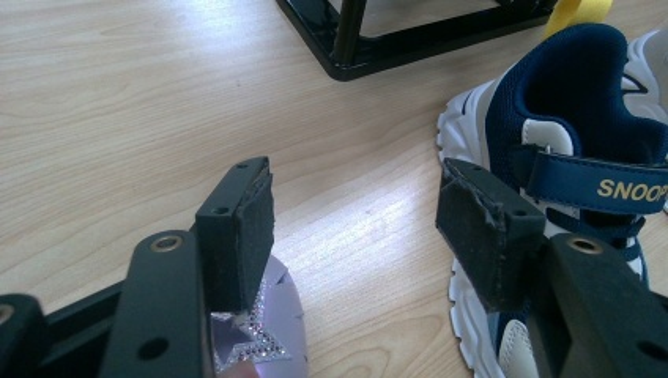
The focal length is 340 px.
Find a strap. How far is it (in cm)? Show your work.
Pixel: (590, 185)
Edges: (584, 209), (591, 159)
Span in the image = sqrt((591 - 584)^2 + (209 - 159)^2) = 50 px
True span: about 2.1 cm
Distance = focal length * true span / span in the image = 340 * 2.1 / 50 = 14.3 cm
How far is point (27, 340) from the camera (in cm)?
5.4
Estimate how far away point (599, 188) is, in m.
0.138
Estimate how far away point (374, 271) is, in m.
0.200
